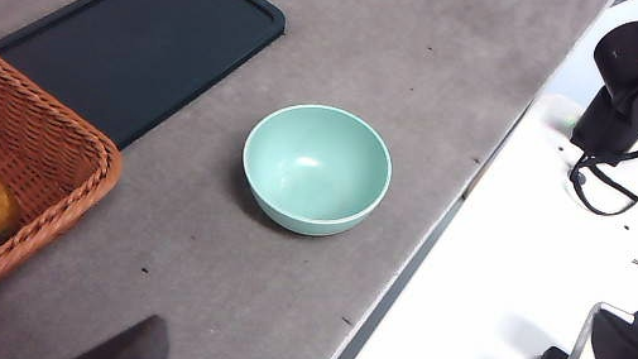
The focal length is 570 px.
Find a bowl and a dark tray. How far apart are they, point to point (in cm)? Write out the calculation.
Bowl: at (317, 167), depth: about 52.2 cm
Dark tray: at (135, 49), depth: about 55.5 cm
Difference across the image: about 21.2 cm
Depth difference = 55.5 - 52.2 = 3.3 cm
Distance = sqrt(difference across the image^2 + depth difference^2) = sqrt(21.2^2 + 3.3^2) = 21.5 cm
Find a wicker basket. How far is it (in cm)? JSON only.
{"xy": [60, 164], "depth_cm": 44.2}
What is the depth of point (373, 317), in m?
0.46
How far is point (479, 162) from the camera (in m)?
0.57
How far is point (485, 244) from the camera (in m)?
0.52
